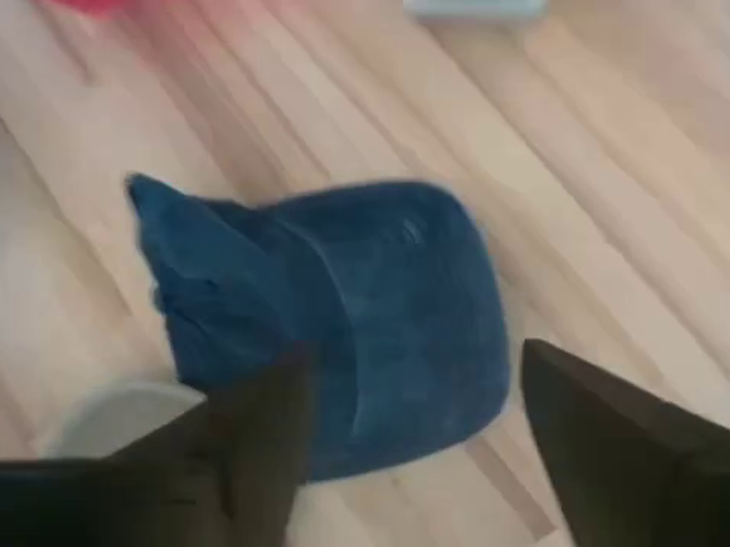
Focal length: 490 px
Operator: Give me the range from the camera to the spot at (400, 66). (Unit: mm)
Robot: The camera is 282 mm from the spot at (400, 66).
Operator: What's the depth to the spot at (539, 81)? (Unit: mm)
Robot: Roughly 261 mm.
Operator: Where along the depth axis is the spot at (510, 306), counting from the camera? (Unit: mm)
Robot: 266 mm, roughly.
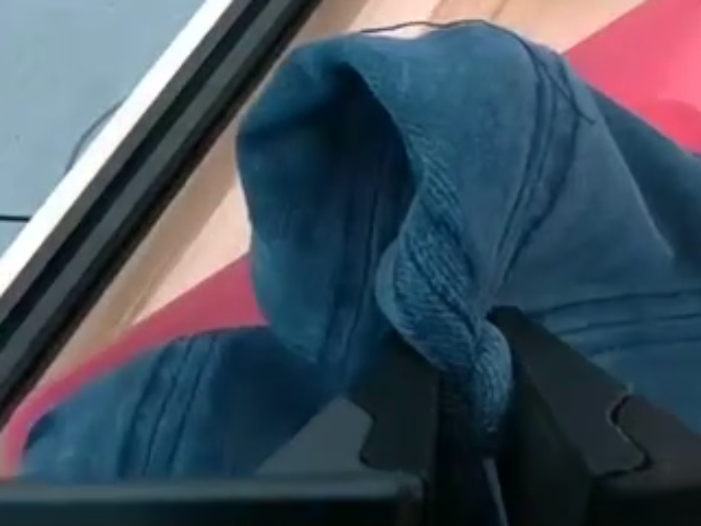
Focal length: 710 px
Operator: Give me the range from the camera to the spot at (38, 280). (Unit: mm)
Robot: The camera is 253 mm from the spot at (38, 280).
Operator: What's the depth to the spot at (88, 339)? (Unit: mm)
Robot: Roughly 256 mm.
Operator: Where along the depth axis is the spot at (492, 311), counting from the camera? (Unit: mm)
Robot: 101 mm, roughly.
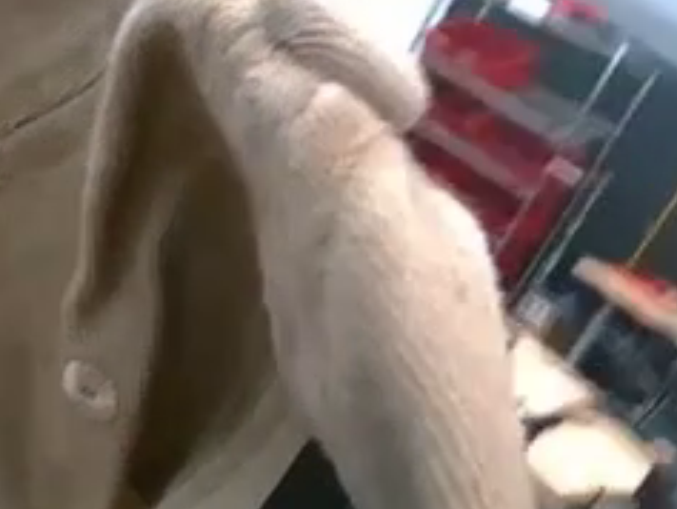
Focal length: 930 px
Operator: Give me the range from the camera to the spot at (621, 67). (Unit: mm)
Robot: The camera is 5005 mm from the spot at (621, 67).
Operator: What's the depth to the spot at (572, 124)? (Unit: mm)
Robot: Roughly 5110 mm.
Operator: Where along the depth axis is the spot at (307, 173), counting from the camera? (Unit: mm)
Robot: 88 mm, roughly.
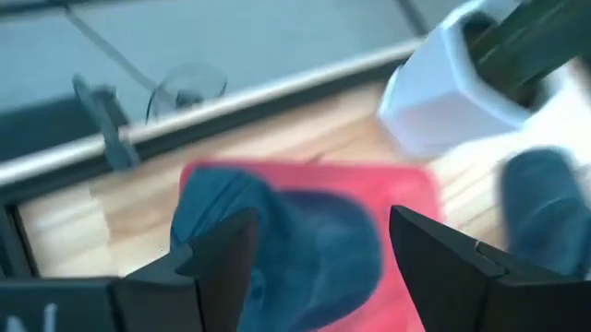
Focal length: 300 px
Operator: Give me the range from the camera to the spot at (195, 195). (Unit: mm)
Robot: The camera is 227 mm from the spot at (195, 195).
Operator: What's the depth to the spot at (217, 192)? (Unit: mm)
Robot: Roughly 232 mm.
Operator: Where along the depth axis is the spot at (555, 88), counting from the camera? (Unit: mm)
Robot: 302 mm, roughly.
